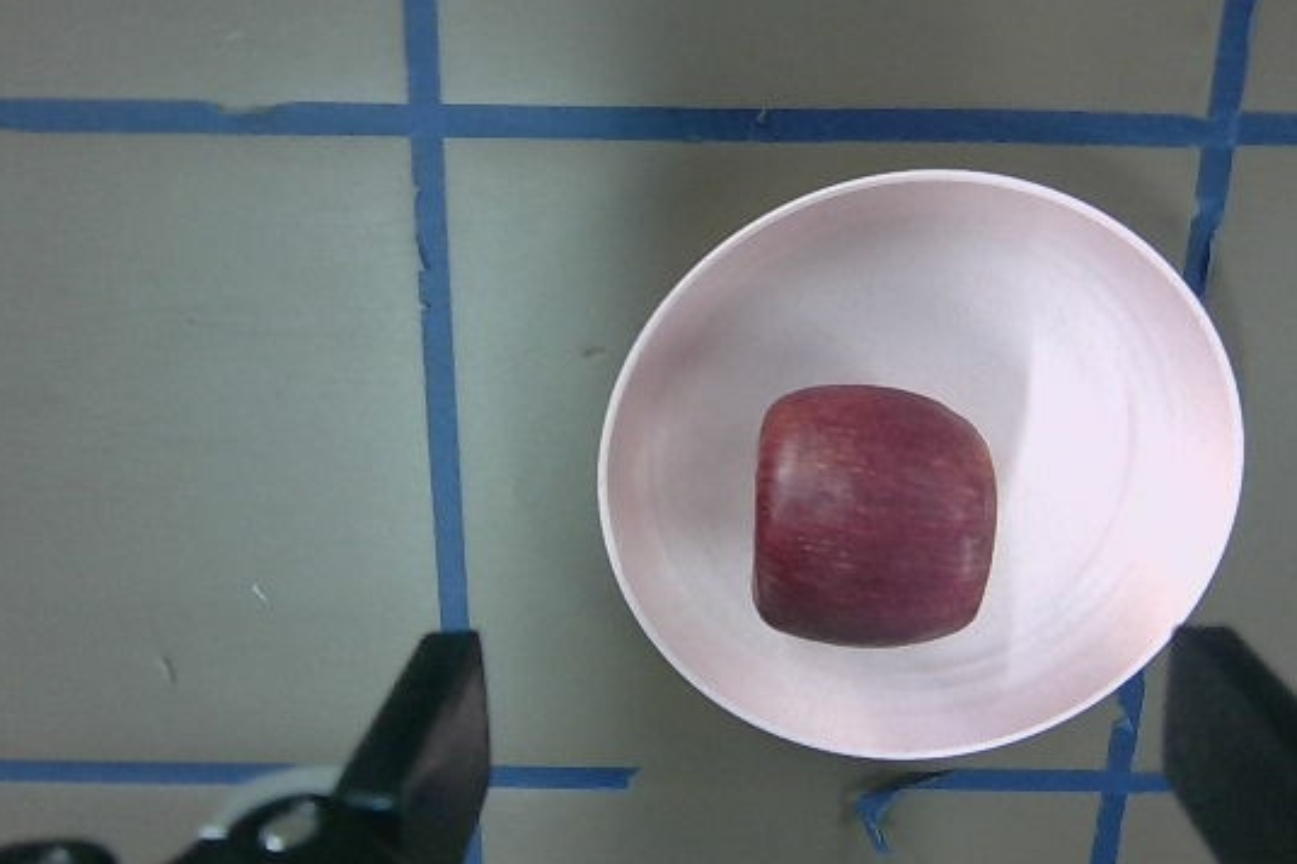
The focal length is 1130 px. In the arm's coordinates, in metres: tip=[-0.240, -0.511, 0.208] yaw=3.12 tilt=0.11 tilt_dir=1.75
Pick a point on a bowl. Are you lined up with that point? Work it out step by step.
Bowl: pixel (988, 294)
Spot straight below the gripper: (777, 310)
Error right in the image ≈ 0.065 m
Error up in the image ≈ 0.003 m
Image right, in the arm's axes = (cos(yaw), sin(yaw)) = (cos(3.12), sin(3.12)) = (-1.000, 0.022)
Image up, in the arm's axes = (-sin(yaw), cos(yaw)) = (-0.022, -1.000)
Move = error right × image right + error up × image up = 0.065 × (-1.000, 0.022) + 0.003 × (-0.022, -1.000) = (-0.065, -0.002) m
Goal = tip + move = (-0.240, -0.511) + (-0.065, -0.002) = (-0.305, -0.513) m
Length of the move = √((-0.065)² + (-0.002)²) = 0.065 m
Lined up (within 0.02 m)? 0.065 ≥ 0.02, so no
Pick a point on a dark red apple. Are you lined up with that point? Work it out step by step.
Dark red apple: pixel (874, 494)
Spot straight below the gripper: (777, 310)
Error right in the image ≈ 0.023 m
Error up in the image ≈ -0.034 m
Image right, in the arm's axes = (cos(yaw), sin(yaw)) = (cos(3.12), sin(3.12)) = (-1.000, 0.022)
Image up, in the arm's axes = (-sin(yaw), cos(yaw)) = (-0.022, -1.000)
Move = error right × image right + error up × image up = 0.023 × (-1.000, 0.022) + (-0.034) × (-0.022, -1.000) = (-0.022, 0.035) m
Goal = tip + move = (-0.240, -0.511) + (-0.022, 0.035) = (-0.262, -0.476) m
Length of the move = √((-0.022)² + 0.035²) = 0.041 m
Lined up (within 0.02 m)? 0.041 ≥ 0.02, so no
